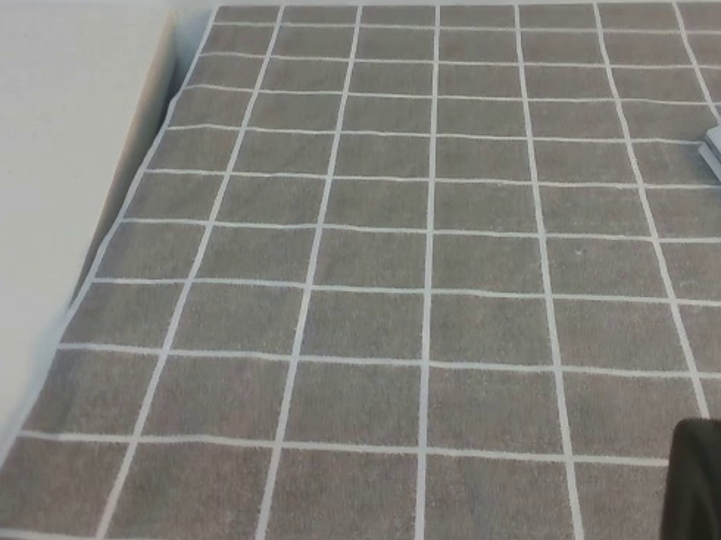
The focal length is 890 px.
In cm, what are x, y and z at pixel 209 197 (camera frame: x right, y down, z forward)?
(-7.0, -3.3, 41.3)

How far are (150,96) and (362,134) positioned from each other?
0.130 m

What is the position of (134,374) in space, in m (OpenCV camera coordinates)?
(-0.082, 0.038, 0.329)

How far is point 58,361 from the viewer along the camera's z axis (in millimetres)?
335

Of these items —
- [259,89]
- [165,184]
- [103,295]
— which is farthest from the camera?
[259,89]

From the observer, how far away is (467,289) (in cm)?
36.1

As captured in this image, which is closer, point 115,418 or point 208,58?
point 115,418

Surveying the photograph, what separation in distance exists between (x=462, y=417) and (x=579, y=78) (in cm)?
25.7

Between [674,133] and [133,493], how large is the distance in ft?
1.035

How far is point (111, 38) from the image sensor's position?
0.538 meters

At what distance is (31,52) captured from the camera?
20.69 inches

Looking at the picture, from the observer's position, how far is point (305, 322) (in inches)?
13.68

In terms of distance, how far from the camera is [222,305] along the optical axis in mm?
357

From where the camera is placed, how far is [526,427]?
0.306m

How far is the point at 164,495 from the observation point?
28.9 centimetres

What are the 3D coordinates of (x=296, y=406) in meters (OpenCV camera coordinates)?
(-0.023, 0.048, 0.315)

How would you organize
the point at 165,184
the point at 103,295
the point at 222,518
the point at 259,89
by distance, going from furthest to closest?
the point at 259,89 > the point at 165,184 > the point at 103,295 > the point at 222,518

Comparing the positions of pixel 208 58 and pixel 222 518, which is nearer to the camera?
pixel 222 518

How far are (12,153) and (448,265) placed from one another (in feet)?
0.743

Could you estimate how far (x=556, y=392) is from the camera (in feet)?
1.042

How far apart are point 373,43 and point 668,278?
0.249 meters

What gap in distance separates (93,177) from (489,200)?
0.187 m

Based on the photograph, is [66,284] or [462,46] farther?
[462,46]
